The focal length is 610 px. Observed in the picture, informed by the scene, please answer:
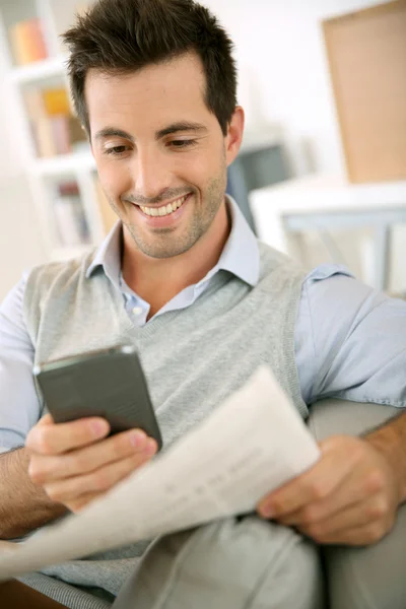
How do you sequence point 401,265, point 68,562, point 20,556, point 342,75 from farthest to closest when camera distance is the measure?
point 401,265
point 342,75
point 68,562
point 20,556

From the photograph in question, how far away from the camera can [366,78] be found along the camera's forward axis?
140cm

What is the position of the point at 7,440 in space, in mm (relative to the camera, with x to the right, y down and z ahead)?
(-303, 210, 953)

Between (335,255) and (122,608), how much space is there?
5.52 ft

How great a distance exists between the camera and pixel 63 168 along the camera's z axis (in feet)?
9.41

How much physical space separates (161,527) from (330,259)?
2.08 meters

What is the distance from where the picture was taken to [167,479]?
18.8 inches

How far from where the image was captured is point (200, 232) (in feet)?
3.47

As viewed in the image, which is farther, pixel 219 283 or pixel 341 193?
pixel 341 193

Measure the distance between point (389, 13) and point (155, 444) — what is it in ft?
3.68

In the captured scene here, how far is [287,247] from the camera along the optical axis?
1.73 metres

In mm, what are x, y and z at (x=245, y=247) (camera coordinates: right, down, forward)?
(69, -95, 1012)

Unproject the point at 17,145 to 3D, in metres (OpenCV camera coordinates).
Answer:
(-0.92, -0.79, 3.06)

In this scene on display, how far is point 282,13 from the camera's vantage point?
2.35m

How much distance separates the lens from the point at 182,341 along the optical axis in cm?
94

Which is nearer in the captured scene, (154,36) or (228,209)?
(154,36)

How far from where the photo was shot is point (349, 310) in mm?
899

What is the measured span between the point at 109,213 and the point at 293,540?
227 centimetres

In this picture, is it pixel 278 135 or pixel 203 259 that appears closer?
pixel 203 259

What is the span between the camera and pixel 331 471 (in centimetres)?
56

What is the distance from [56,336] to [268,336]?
0.36 m

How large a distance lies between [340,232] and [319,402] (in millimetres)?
1686

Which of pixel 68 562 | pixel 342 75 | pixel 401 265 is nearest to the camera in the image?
pixel 68 562
